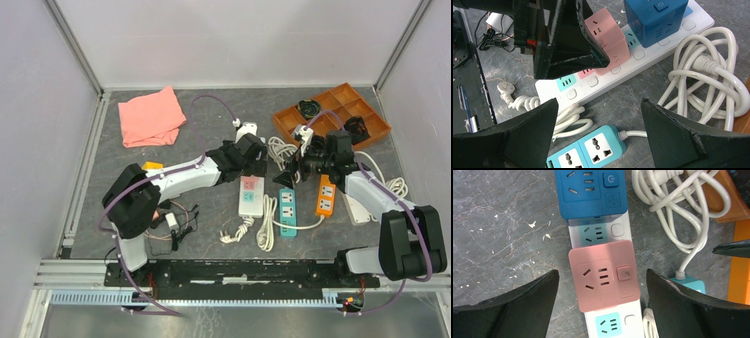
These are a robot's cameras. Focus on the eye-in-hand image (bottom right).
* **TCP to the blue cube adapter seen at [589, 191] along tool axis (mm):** 41
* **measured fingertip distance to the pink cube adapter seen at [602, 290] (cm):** 1.9
